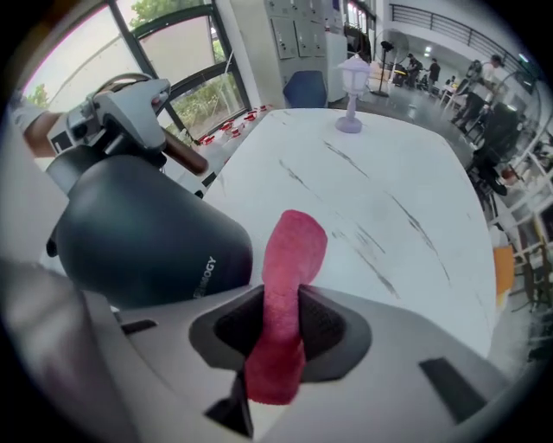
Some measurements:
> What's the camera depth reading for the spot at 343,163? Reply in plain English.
The depth is 9.8in.
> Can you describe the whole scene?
A gripper holds a reddish-pink, soft-looking item over a white table with dark marble-like streaks, and part of a dark robot is on the left. A pale purple lamp-shaped object stands at the far end of the table, near a blue chair and some lockers. Large windows are on the left, and people are in the busy room in the background on the right.
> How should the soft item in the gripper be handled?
Hold it with a gentle but steady grip so that it doesn't slip out or get torn.
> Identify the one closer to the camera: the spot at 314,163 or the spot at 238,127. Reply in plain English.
It's the spot at 314,163.
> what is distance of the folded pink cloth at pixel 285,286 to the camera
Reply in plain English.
Close to 3.3in.
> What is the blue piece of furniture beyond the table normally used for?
It is a chair, which is normally used for sitting on.
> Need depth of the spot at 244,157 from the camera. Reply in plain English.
Approximately 12.5in.
